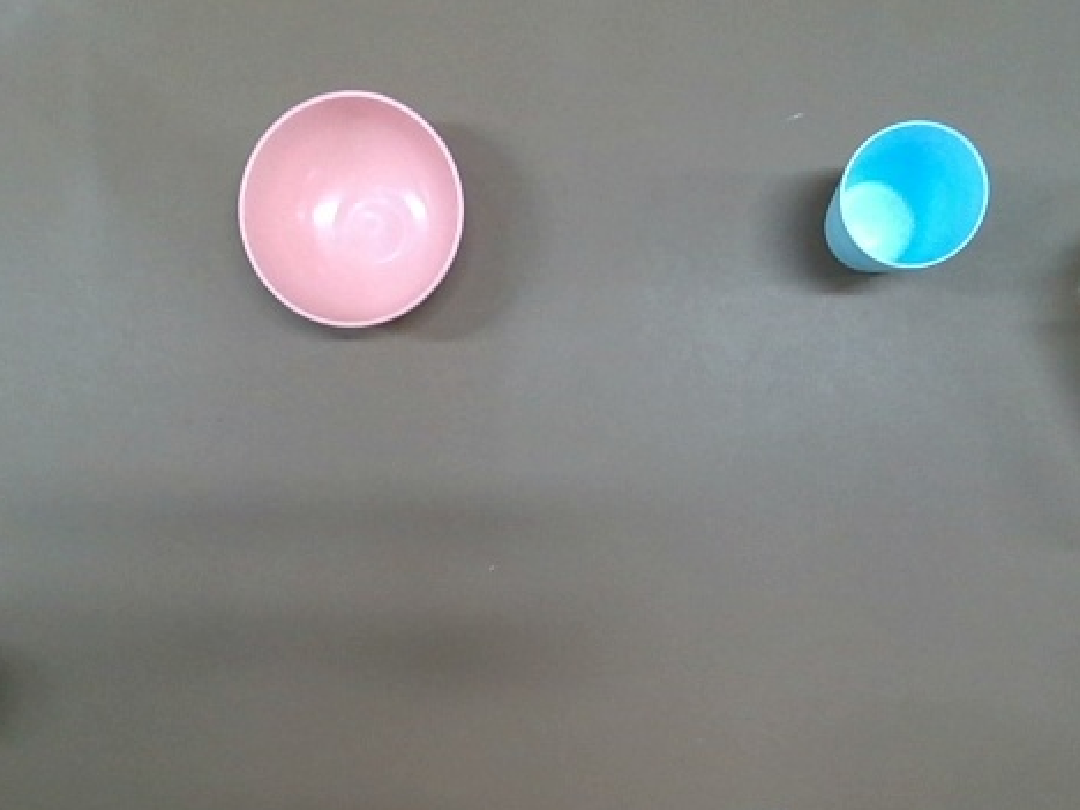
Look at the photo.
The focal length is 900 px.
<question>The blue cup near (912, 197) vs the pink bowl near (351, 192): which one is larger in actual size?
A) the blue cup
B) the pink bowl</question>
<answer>B)</answer>
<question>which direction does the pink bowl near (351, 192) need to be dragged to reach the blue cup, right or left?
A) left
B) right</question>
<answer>B)</answer>
